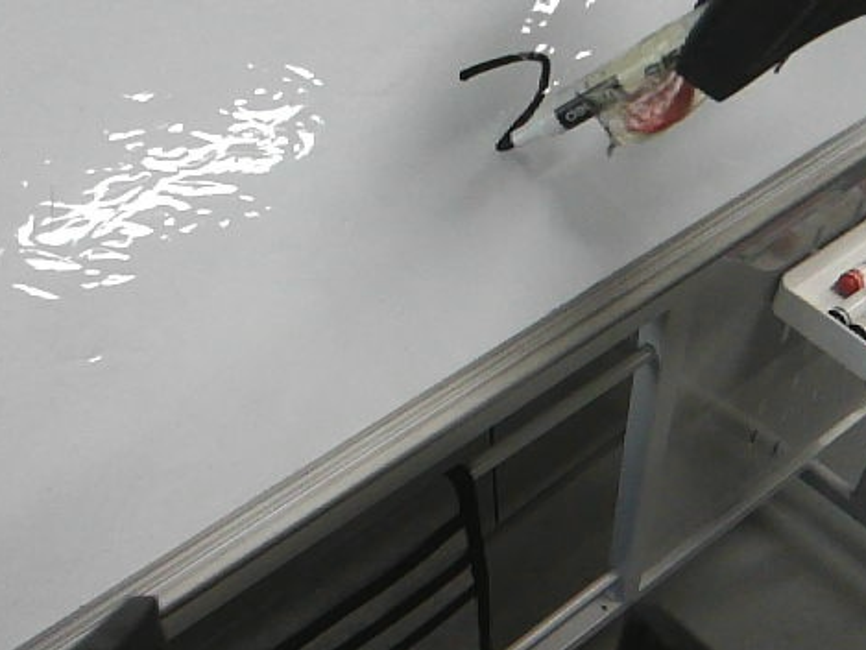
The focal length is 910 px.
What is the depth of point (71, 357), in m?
0.307
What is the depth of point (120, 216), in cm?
30.9
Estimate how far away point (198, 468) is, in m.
0.330
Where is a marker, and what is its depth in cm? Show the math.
Pixel: (608, 84)
Endpoints: (504, 149), (686, 38)
Apparent size = sqrt((686 - 504)**2 + (149 - 38)**2) = 213 px
Physical size ~ 8.2 cm
Distance = focal length * physical size / apparent size = 910 * 8.2 / 213 = 35.0 cm
